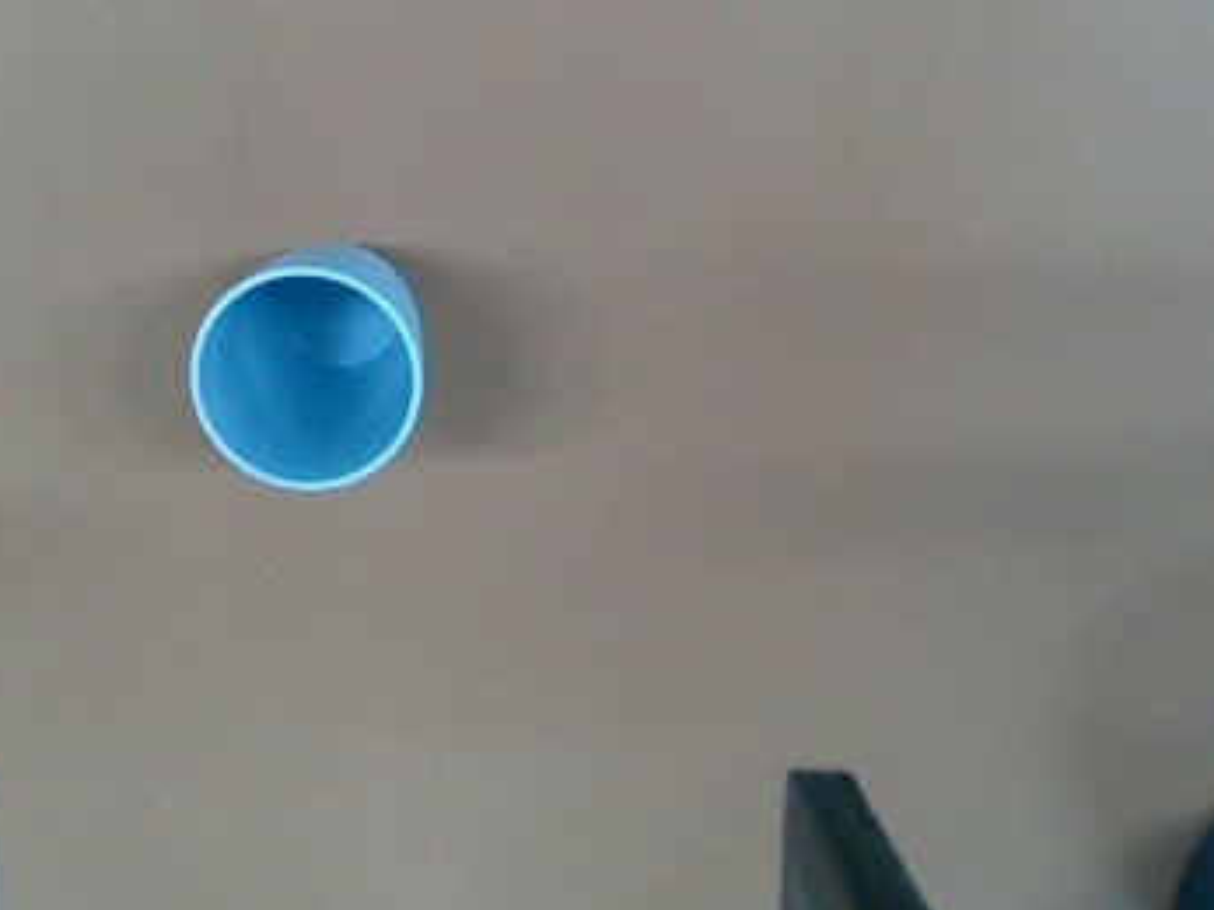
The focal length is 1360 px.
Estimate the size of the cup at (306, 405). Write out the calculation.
True size ≈ 8.2 cm
Edges: (306, 250), (306, 491)
Size in the image = 491 - 250 = 241 px
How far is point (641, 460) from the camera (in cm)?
56.9
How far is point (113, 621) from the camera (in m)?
0.591
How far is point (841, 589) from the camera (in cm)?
58.1
